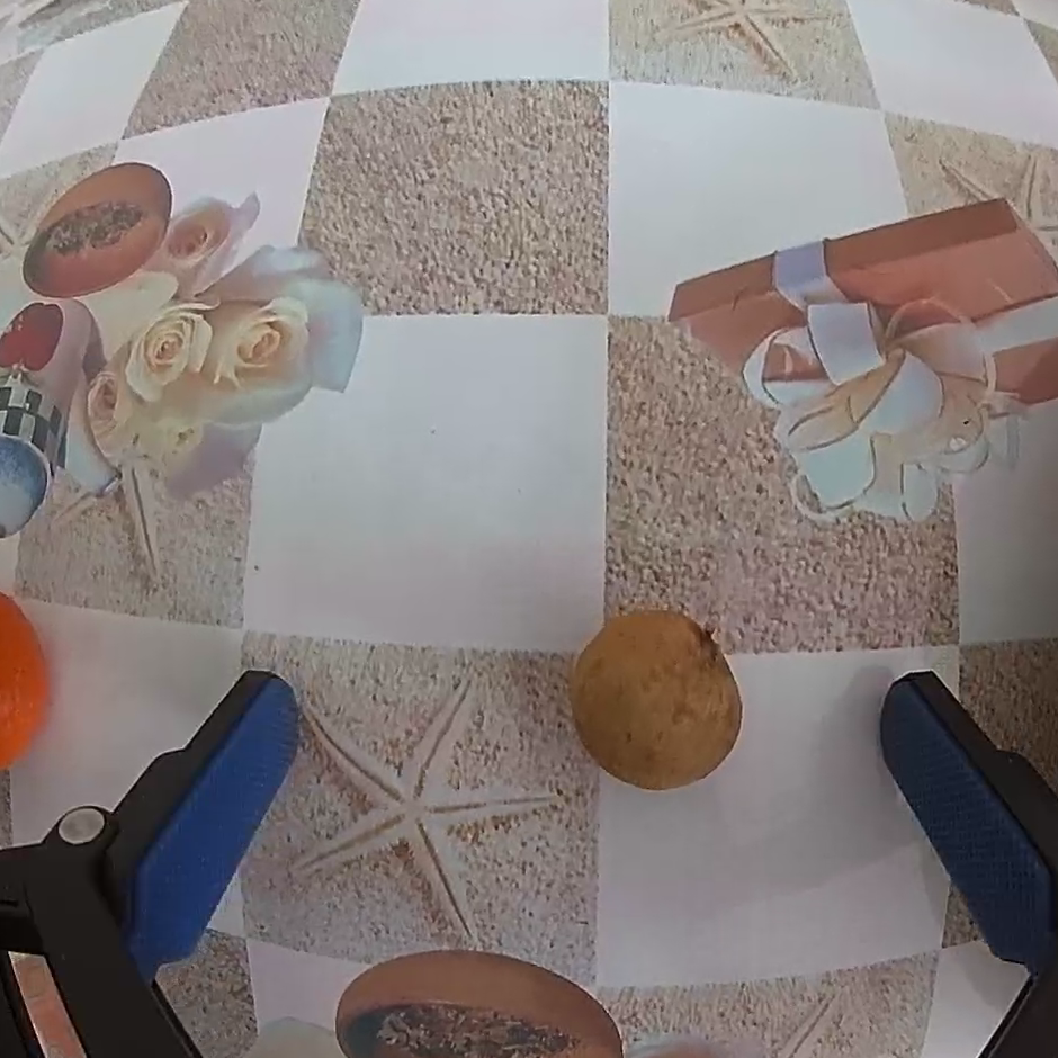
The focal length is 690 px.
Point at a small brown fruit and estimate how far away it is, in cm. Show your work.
Location: (653, 690)
Opposite edges: (575, 726), (732, 673)
Span in pixels = √((732 − 575)² + (726 − 673)²) = 166 px
Real span ≈ 2.3 cm
Distance from the camera = focal length × real span ÷ span in pixels = 690 × 2.3 ÷ 166 = 9.6 cm
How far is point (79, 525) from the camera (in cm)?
11.8
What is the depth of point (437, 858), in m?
0.10
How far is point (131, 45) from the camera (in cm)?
15.0
